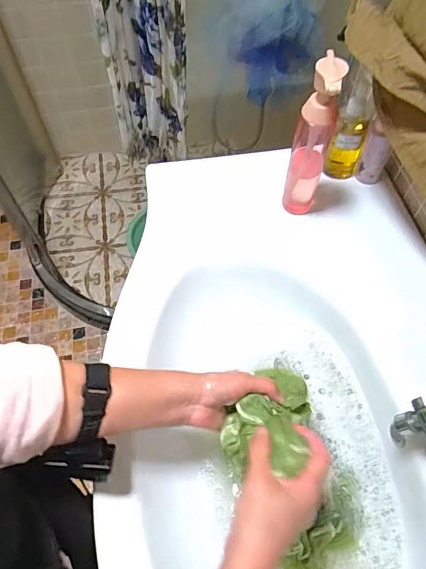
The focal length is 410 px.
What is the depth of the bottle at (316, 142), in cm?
58.7
